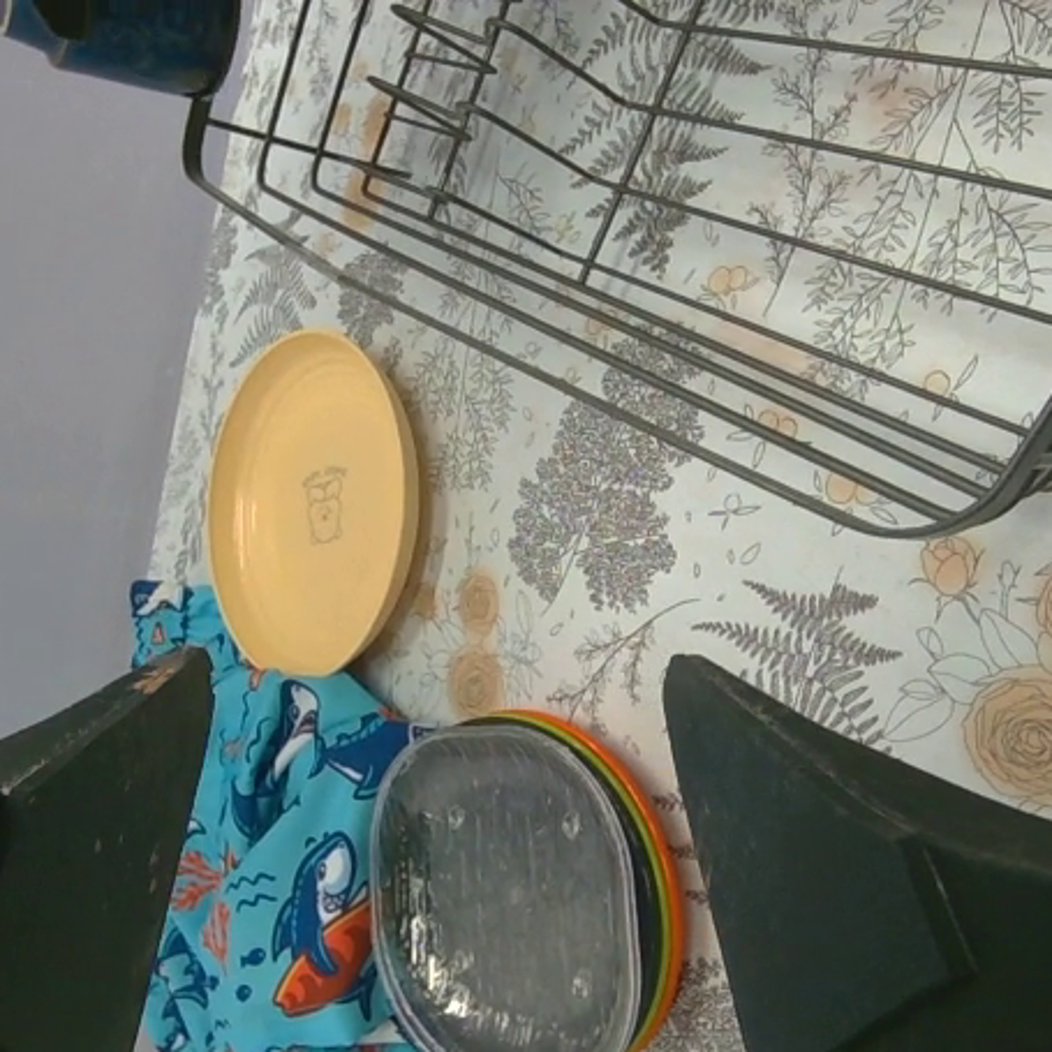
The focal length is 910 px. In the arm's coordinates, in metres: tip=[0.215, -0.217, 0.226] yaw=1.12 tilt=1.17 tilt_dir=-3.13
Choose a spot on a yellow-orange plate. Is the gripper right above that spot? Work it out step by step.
Yellow-orange plate: at (315, 486)
Where the gripper would land: (906, 662)
Gap right in the picture ≈ -0.326 m
Gap up in the picture ≈ 0.098 m
Picture right, in the arm's axes = (cos(yaw), sin(yaw)) = (cos(1.12), sin(1.12)) = (0.436, 0.900)
Picture up, in the arm's axes = (-sin(yaw), cos(yaw)) = (-0.900, 0.436)
Move = gap right × picture right + gap up × picture up = -0.326 × (0.436, 0.900) + 0.098 × (-0.900, 0.436) = (-0.230, -0.251) m
Target = tip + move = (0.215, -0.217) + (-0.230, -0.251) = (-0.015, -0.468) m
Length of the move = √((-0.230)² + (-0.251)²) = 0.340 m
Lined up (within 0.02 m)? 0.340 ≥ 0.02, so no
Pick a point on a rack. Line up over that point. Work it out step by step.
Rack: at (798, 382)
Where the gripper would land: (906, 662)
Gap right in the picture ≈ -0.027 m
Gap up in the picture ≈ 0.095 m
Picture right, in the arm's axes = (cos(yaw), sin(yaw)) = (cos(1.12), sin(1.12)) = (0.436, 0.900)
Picture up, in the arm's axes = (-sin(yaw), cos(yaw)) = (-0.900, 0.436)
Move = gap right × picture right + gap up × picture up = -0.027 × (0.436, 0.900) + 0.095 × (-0.900, 0.436) = (-0.097, 0.017) m
Target = tip + move = (0.215, -0.217) + (-0.097, 0.017) = (0.118, -0.200) m
Length of the move = √((-0.097)² + 0.017²) = 0.098 m
Lined up before moving (within 0.02 m)? 0.098 ≥ 0.02, so no
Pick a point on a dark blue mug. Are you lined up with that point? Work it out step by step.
Dark blue mug: at (151, 45)
Where the gripper would land: (906, 662)
Gap right in the picture ≈ -0.204 m
Gap up in the picture ≈ 0.233 m
Picture right, in the arm's axes = (cos(yaw), sin(yaw)) = (cos(1.12), sin(1.12)) = (0.436, 0.900)
Picture up, in the arm's axes = (-sin(yaw), cos(yaw)) = (-0.900, 0.436)
Move = gap right × picture right + gap up × picture up = -0.204 × (0.436, 0.900) + 0.233 × (-0.900, 0.436) = (-0.299, -0.082) m
Target = tip + move = (0.215, -0.217) + (-0.299, -0.082) = (-0.084, -0.299) m
Length of the move = √((-0.299)² + (-0.082)²) = 0.310 m
Lined up (within 0.02 m)? 0.310 ≥ 0.02, so no
